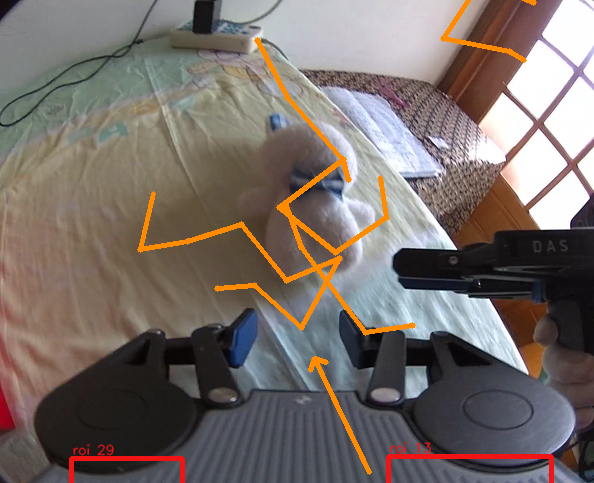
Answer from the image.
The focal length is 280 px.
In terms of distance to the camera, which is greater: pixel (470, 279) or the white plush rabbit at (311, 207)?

Comparing the white plush rabbit at (311, 207) and pixel (470, 279), the more distant object is the white plush rabbit at (311, 207).

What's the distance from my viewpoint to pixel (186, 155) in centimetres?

In this image, the depth of pixel (186, 155) is roughly 23.7 cm.

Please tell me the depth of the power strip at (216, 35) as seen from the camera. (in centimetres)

The estimated depth of the power strip at (216, 35) from the camera is 34.3 cm.

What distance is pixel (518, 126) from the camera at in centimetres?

Relative to the camera, pixel (518, 126) sits at a depth of 85.1 cm.

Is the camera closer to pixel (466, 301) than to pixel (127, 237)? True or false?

false

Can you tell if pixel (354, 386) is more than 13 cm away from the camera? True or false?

true

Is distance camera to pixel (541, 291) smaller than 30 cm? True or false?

true

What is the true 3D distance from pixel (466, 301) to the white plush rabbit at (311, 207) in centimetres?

Taking depth into account, pixel (466, 301) and the white plush rabbit at (311, 207) are 18.5 cm apart.

